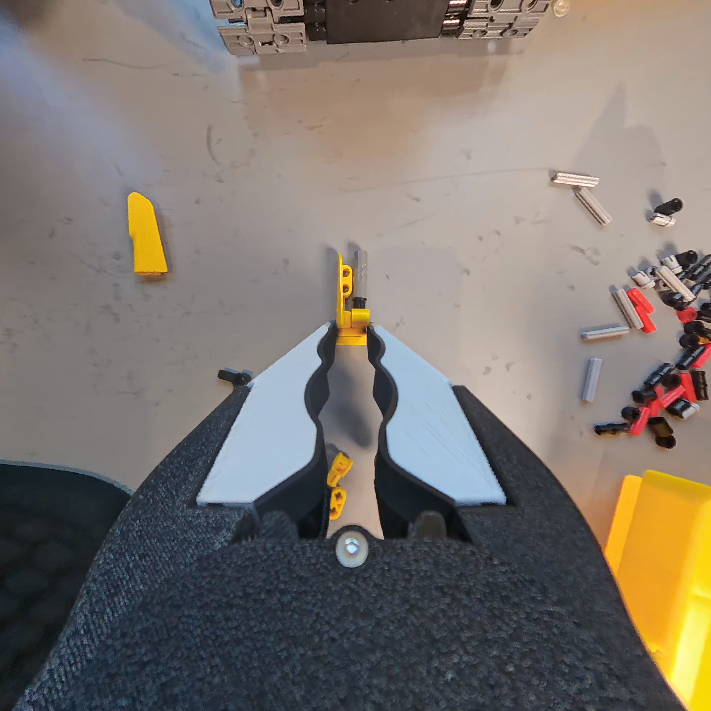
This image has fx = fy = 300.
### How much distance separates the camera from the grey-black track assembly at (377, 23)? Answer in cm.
14.0

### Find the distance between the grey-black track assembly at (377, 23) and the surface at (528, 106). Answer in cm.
9.0

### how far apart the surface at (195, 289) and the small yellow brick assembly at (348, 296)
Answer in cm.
7.9

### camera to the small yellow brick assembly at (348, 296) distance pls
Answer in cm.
15.1

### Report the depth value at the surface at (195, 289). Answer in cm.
15.4

